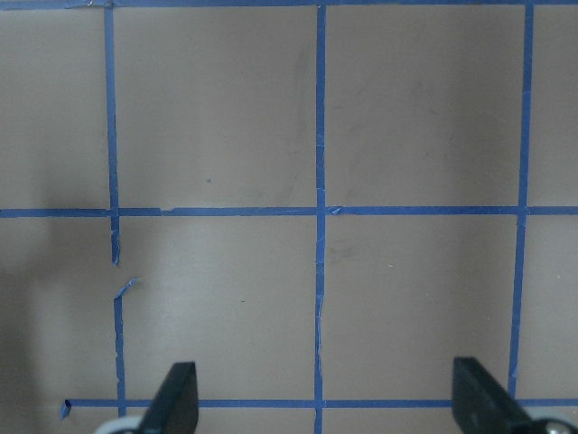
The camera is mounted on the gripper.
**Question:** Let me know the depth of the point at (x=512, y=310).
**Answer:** 50.4cm

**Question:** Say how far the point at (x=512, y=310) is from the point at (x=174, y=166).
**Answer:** 43.9cm

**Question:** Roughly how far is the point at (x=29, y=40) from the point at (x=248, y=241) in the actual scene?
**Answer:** 34.5cm

